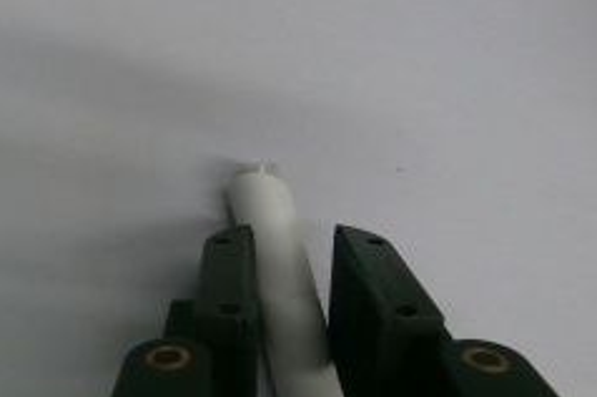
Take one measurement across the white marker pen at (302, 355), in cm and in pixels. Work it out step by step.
Real size ≈ 1.0 cm
Opposite edges: (269, 364), (327, 349)
Apparent size = √((327 − 269)² + (364 − 349)²) = 60 px
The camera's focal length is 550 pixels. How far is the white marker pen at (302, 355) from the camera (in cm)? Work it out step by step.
Depth = focal length × real size / apparent size = 550 × 1.0 / 60 = 9.2 cm
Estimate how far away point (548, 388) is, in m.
0.06
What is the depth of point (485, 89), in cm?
16.7
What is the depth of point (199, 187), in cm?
12.0
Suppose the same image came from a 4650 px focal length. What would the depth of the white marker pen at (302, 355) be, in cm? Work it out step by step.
Depth = focal length × real size / apparent size = 4650 × 1.0 / 60 = 77.5 cm
